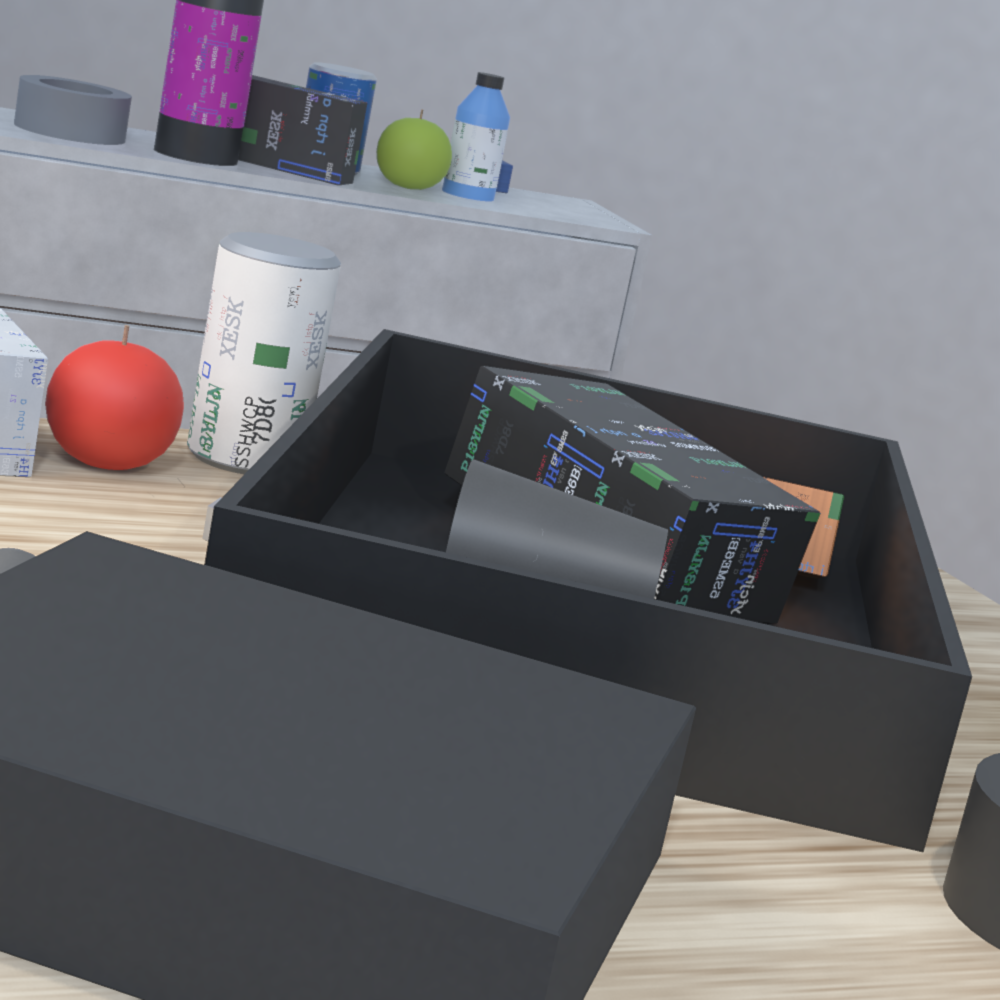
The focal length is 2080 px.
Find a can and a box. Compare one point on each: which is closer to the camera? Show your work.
Can: pixel (260, 345), depth ≈ 110.5 cm
Box: pixel (647, 478), depth ≈ 99.7 cm
Compare the depths: 99.7 < 110.5
Closer: box
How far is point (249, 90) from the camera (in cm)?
216.4
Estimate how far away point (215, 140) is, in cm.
213.9
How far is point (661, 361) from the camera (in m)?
3.523
